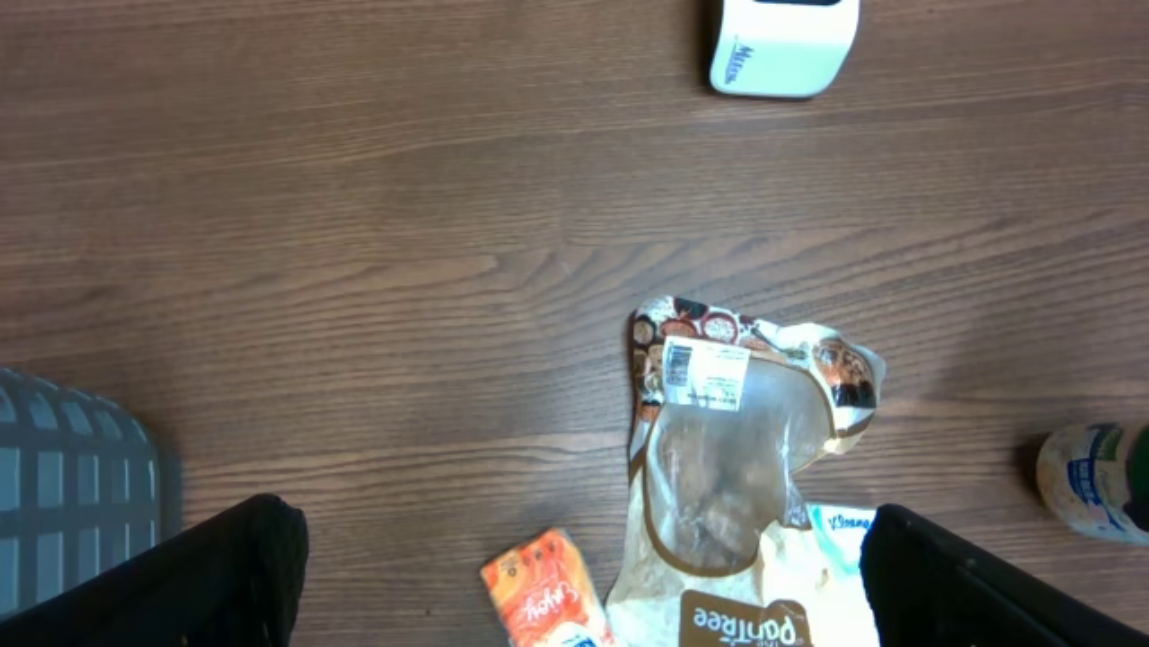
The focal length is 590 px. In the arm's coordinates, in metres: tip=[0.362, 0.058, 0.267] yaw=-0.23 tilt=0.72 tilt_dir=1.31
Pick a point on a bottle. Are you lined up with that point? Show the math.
Bottle: pixel (1096, 457)
Spot straight below the gripper: (560, 495)
Error right in the image ≈ 0.294 m
Error up in the image ≈ 0.024 m
Image right, in the arm's axes = (cos(yaw), sin(yaw)) = (cos(-0.23), sin(-0.23)) = (0.974, -0.228)
Image up, in the arm's axes = (-sin(yaw), cos(yaw)) = (0.228, 0.974)
Move = error right × image right + error up × image up = 0.294 × (0.974, -0.228) + 0.024 × (0.228, 0.974) = (0.292, -0.044) m
New position = tip + move = (0.362, 0.058) + (0.292, -0.044) = (0.654, 0.014) m
Length of the move = √(0.292² + (-0.044)²) = 0.295 m
Lined up (within 0.02 m)? 0.295 ≥ 0.02, so no
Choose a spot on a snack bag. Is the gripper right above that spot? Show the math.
Snack bag: pixel (760, 392)
Spot straight below the gripper: (560, 495)
Error right in the image ≈ 0.104 m
Error up in the image ≈ 0.055 m
Image right, in the arm's axes = (cos(yaw), sin(yaw)) = (cos(-0.23), sin(-0.23)) = (0.974, -0.228)
Image up, in the arm's axes = (-sin(yaw), cos(yaw)) = (0.228, 0.974)
Move = error right × image right + error up × image up = 0.104 × (0.974, -0.228) + 0.055 × (0.228, 0.974) = (0.114, 0.030) m
New position = tip + move = (0.362, 0.058) + (0.114, 0.030) = (0.476, 0.088) m
Length of the move = √(0.114² + 0.030²) = 0.118 m
Lined up (within 0.02 m)? 0.118 ≥ 0.02, so no
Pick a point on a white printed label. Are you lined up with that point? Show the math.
White printed label: pixel (704, 365)
Spot straight below the gripper: (560, 495)
Error right in the image ≈ 0.079 m
Error up in the image ≈ 0.072 m
Image right, in the arm's axes = (cos(yaw), sin(yaw)) = (cos(-0.23), sin(-0.23)) = (0.974, -0.228)
Image up, in the arm's axes = (-sin(yaw), cos(yaw)) = (0.228, 0.974)
Move = error right × image right + error up × image up = 0.079 × (0.974, -0.228) + 0.072 × (0.228, 0.974) = (0.093, 0.052) m
New position = tip + move = (0.362, 0.058) + (0.093, 0.052) = (0.455, 0.110) m
Length of the move = √(0.093² + 0.052²) = 0.107 m
Lined up (within 0.02 m)? 0.107 ≥ 0.02, so no
